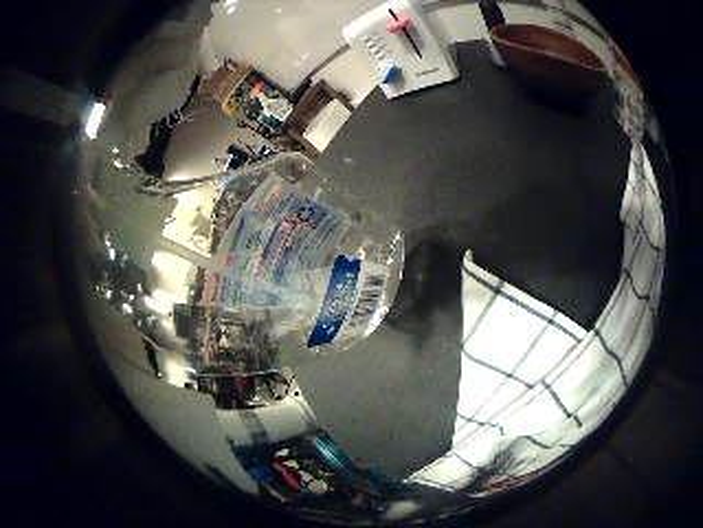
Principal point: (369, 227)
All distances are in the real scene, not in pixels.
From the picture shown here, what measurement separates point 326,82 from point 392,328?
3.868 ft

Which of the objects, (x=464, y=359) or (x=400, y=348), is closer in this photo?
(x=464, y=359)

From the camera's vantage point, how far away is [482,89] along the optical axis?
0.613 ft

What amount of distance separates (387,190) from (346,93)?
108.3 cm

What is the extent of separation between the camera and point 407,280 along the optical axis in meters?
0.165

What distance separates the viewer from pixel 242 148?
308.9 centimetres

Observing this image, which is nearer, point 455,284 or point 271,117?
point 455,284

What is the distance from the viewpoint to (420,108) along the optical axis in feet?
0.820

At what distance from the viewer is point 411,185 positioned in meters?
0.206

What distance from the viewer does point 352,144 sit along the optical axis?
333 millimetres

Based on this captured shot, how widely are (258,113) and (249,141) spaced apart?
11.406 feet

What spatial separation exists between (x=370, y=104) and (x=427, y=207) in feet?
1.130

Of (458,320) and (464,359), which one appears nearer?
(464,359)

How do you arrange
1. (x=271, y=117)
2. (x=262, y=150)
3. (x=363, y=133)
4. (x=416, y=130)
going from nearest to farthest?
(x=416, y=130) < (x=363, y=133) < (x=271, y=117) < (x=262, y=150)

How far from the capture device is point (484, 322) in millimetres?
95

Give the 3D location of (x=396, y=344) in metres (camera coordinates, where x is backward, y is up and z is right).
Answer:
(-0.146, -0.126, 0.022)

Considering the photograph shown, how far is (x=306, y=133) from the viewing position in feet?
2.620

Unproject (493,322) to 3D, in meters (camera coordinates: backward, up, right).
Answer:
(-0.092, -0.072, 0.085)

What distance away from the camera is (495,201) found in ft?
0.456

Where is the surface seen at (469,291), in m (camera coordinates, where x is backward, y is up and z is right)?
(-0.108, -0.051, 0.070)

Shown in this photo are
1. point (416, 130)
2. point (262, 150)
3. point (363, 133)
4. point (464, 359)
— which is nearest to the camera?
point (464, 359)

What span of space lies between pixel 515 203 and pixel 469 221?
0.161 ft

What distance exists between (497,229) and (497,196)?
3.4cm
